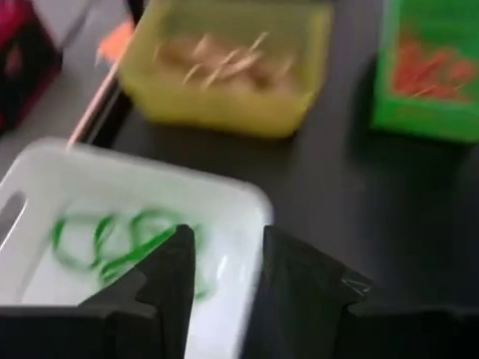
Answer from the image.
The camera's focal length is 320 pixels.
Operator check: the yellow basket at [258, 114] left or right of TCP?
right
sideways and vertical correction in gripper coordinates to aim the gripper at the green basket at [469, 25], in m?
right: 0.269 m, then up: 0.096 m
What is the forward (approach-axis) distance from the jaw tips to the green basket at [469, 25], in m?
approximately 0.274 m
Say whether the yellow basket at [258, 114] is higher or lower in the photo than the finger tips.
higher
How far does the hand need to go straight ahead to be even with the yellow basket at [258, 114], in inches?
approximately 8.4 in
